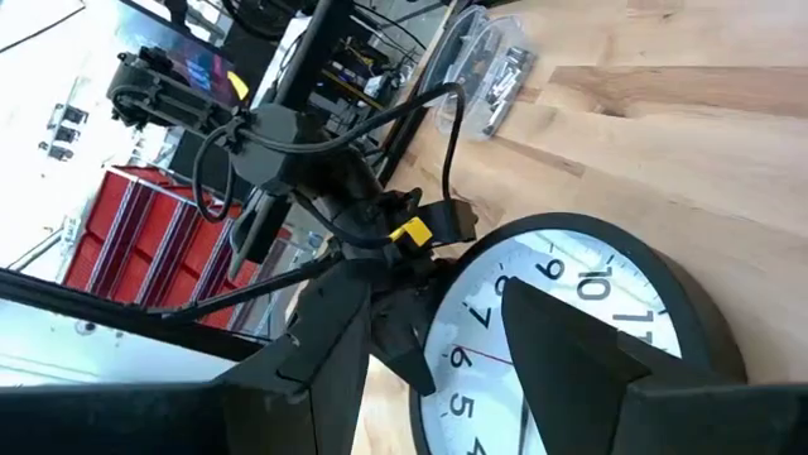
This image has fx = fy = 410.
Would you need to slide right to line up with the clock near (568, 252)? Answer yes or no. Yes.
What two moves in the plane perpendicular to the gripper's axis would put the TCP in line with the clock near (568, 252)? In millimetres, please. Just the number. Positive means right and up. [98, -52]
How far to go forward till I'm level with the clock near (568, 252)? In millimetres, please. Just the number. 148
